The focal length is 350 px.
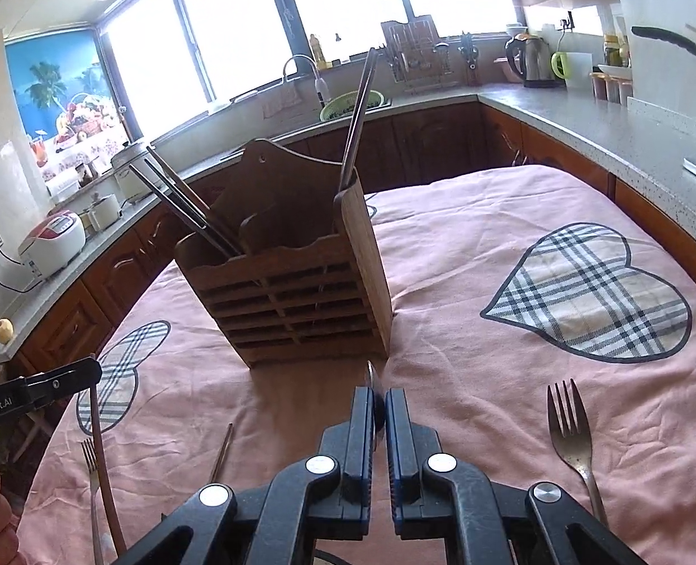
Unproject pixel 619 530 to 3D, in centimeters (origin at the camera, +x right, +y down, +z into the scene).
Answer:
(13.5, 12.3, 9.6)

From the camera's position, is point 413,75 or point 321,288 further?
point 413,75

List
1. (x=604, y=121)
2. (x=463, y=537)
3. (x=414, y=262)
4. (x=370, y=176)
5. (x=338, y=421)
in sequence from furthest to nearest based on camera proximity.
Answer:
(x=370, y=176)
(x=604, y=121)
(x=414, y=262)
(x=338, y=421)
(x=463, y=537)

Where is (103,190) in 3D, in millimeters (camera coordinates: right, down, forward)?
(-1345, -522, 1485)

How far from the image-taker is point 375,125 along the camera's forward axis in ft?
3.874

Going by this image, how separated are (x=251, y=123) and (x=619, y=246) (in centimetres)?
188.3

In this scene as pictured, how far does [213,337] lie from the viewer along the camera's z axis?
0.356 metres

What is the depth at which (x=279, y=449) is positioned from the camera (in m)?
0.218

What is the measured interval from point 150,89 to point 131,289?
4.905 feet

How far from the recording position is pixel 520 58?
39.35 inches

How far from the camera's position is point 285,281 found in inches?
9.21

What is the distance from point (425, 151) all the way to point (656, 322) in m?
1.154

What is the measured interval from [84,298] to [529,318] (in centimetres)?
120.4

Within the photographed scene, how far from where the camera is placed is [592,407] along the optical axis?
0.163m

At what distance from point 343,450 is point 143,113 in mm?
2510

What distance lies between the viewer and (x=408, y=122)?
1.157 meters

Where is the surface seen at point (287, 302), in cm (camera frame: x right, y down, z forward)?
(-4.4, 1.4, 24.5)

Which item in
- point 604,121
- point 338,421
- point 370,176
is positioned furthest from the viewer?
point 370,176

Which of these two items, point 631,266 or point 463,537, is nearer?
point 463,537

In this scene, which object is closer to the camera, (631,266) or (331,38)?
(631,266)

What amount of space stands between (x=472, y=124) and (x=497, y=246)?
1.003 meters

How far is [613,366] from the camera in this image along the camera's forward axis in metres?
0.177

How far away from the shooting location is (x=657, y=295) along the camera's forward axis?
7.78 inches
